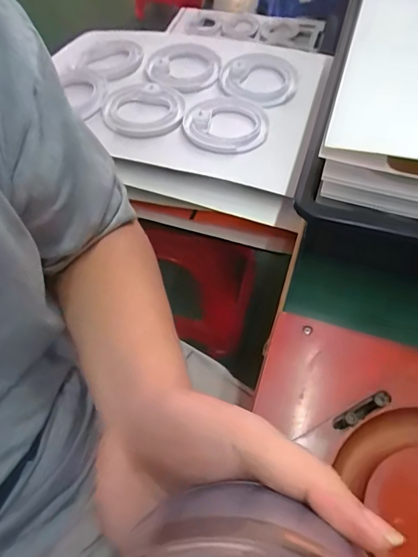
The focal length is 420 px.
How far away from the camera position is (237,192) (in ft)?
1.97

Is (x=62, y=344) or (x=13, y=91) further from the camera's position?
(x=62, y=344)

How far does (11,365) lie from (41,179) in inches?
6.07

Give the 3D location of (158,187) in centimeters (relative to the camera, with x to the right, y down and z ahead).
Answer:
(-7.6, -13.7, 62.7)

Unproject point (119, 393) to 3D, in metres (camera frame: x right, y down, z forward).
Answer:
(-0.050, 0.064, 0.234)

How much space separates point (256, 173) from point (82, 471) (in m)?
0.55

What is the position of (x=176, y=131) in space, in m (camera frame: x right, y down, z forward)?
(-0.050, -0.229, 0.650)

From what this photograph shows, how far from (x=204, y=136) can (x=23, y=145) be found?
17.16 inches

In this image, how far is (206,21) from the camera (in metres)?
1.55

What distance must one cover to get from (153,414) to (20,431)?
0.22 metres

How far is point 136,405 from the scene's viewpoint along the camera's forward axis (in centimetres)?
21.8

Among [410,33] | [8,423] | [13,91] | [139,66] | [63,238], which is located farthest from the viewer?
[139,66]

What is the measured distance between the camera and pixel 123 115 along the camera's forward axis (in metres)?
0.67

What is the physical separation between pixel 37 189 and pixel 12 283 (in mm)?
63

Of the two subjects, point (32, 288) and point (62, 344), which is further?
point (62, 344)

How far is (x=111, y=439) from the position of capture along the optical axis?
225mm

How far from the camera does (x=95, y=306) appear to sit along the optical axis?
0.29 meters

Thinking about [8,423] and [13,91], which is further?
[8,423]

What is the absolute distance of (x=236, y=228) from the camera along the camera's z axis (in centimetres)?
68.7

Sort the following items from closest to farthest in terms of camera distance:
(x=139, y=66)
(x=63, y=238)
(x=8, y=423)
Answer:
(x=63, y=238) → (x=8, y=423) → (x=139, y=66)

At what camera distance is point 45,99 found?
0.817 ft

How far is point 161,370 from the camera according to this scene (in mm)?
238

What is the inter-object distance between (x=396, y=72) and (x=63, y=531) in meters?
0.69
